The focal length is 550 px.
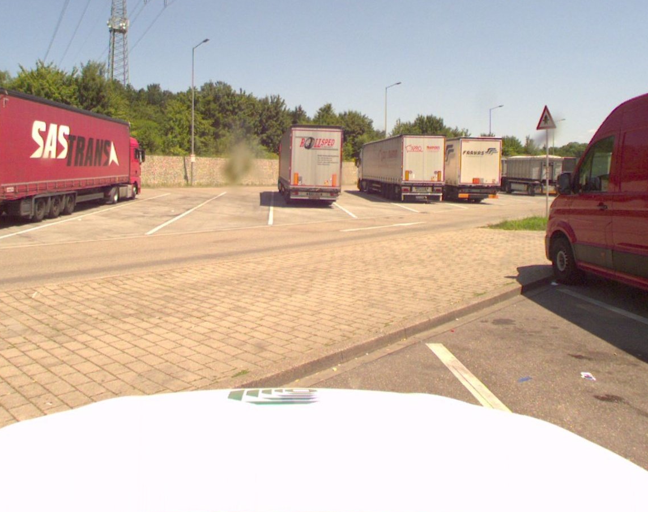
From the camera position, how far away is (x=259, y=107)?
57.7 m

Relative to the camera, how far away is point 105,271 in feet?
28.5

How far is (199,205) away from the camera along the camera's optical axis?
2596 centimetres

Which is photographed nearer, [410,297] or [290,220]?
[410,297]

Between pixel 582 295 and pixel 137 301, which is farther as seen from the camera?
pixel 582 295

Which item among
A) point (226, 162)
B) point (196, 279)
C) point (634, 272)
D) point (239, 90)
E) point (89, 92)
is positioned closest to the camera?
point (634, 272)

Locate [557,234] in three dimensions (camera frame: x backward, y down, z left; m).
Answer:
(-8.98, -0.38, -3.54)

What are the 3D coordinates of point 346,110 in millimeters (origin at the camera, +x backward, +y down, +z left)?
(-72508, -19249, -2721)

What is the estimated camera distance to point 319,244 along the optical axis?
41.5ft

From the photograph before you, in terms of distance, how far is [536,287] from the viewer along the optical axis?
8274 millimetres

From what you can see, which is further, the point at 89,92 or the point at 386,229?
the point at 89,92

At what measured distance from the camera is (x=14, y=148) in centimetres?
1441

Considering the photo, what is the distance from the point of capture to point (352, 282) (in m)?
7.68

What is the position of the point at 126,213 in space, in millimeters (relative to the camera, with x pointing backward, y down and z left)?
(-21159, -1654, 7965)

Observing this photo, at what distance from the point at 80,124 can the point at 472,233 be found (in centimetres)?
1483

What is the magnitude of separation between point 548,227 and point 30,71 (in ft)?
149

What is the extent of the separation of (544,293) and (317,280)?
3.03m

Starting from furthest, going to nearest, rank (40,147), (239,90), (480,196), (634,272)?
(239,90), (480,196), (40,147), (634,272)

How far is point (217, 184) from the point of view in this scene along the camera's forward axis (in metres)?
49.5

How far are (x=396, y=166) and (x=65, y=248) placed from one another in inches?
962

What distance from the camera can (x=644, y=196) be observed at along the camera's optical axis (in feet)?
21.2

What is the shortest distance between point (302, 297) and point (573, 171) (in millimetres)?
4405

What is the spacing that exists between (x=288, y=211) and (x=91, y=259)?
582 inches
